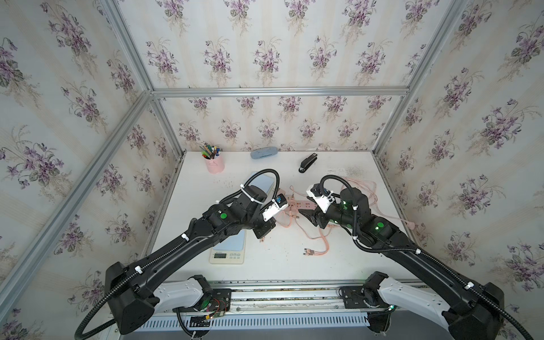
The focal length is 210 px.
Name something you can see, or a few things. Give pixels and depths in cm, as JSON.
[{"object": "blue glasses case", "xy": [264, 152], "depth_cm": 118.1}, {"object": "coloured pens bunch", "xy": [210, 152], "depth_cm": 107.5}, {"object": "pink pen holder cup", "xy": [216, 165], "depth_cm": 105.5}, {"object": "black stapler", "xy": [306, 163], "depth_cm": 110.4}]
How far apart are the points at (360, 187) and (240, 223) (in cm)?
75.5
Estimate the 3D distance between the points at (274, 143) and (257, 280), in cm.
72.7
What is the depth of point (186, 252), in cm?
44.0
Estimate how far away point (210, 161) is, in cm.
104.1
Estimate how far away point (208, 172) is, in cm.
111.8
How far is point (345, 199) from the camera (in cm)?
55.4
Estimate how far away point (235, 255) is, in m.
0.823
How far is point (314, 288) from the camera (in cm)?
77.4
